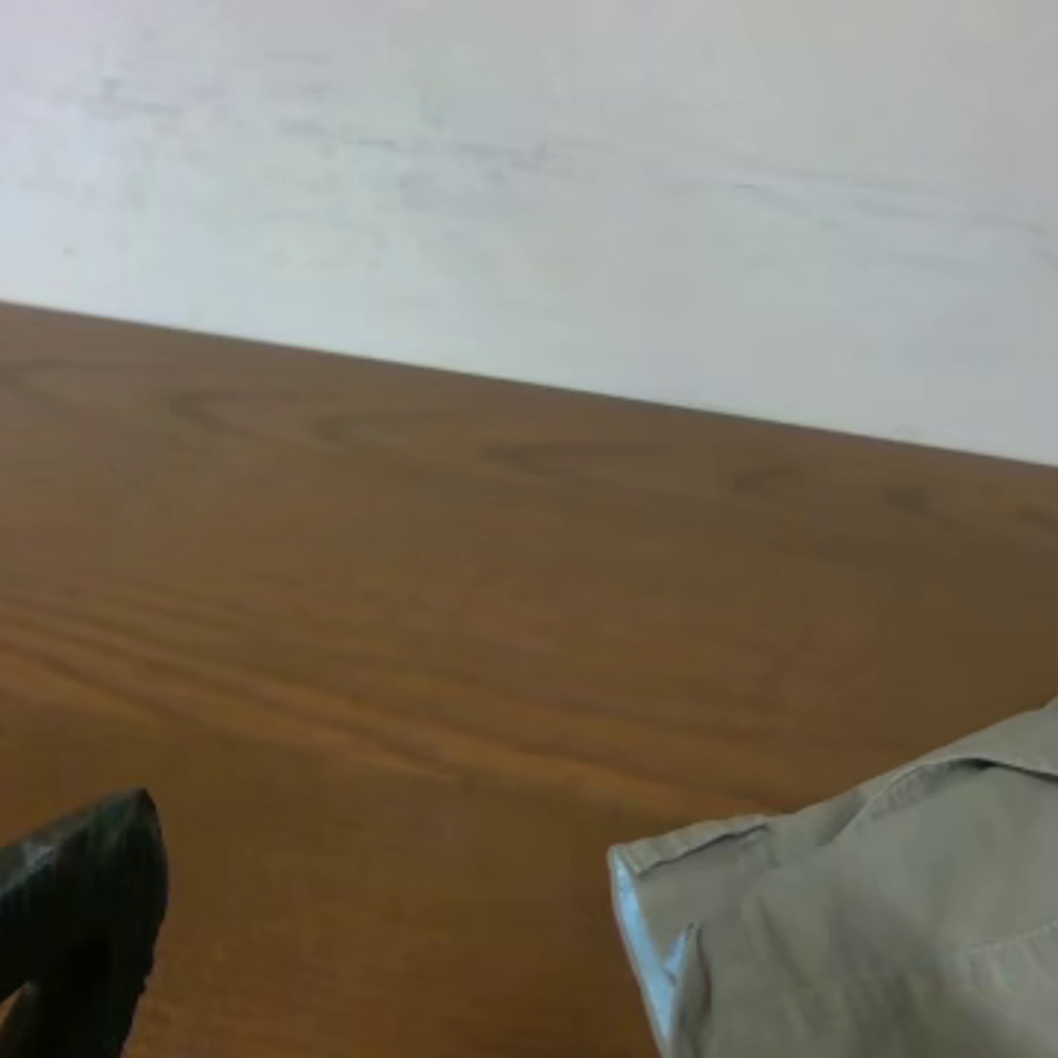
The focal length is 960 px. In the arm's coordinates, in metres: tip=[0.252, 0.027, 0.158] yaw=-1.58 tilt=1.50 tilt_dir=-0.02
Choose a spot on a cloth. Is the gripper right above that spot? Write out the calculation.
Cloth: at (944, 953)
Where the gripper would land: below the image
Gap right in the image: about 0.105 m
Gap up in the image: about 0.122 m
Image right, in the arm's axes = (cos(yaw), sin(yaw)) = (cos(-1.58), sin(-1.58)) = (-0.009, -1.000)
Image up, in the arm's axes = (-sin(yaw), cos(yaw)) = (1.000, -0.009)
Move = gap right * image right + gap up * image up = 0.105 * (-0.009, -1.000) + 0.122 * (1.000, -0.009) = (0.121, -0.106) m
Goal = tip + move = (0.252, 0.027) + (0.121, -0.106) = (0.373, -0.079) m
Distance to move = sqrt(0.121^2 + (-0.106)^2) = 0.161 m
Lined up (within 0.02 m)? 0.161 >= 0.02, so no
